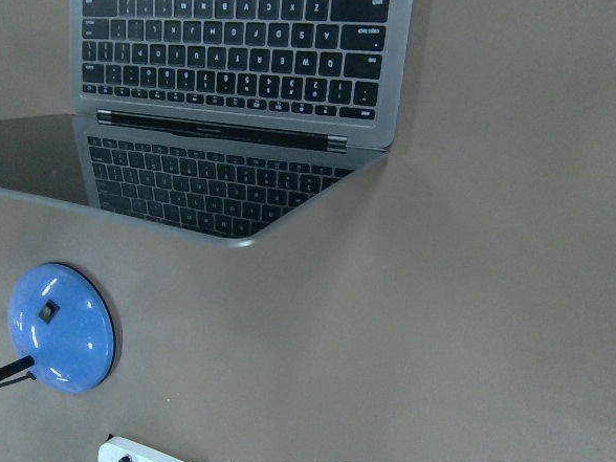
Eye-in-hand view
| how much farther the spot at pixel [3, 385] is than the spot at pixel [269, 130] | 7 in |
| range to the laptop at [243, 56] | 15 in |
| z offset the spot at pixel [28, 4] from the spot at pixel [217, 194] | 9 in |
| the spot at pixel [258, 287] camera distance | 16 in |
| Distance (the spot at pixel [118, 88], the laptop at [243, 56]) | 5 in |
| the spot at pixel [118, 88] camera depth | 17 in |
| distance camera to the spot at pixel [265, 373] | 17 in |
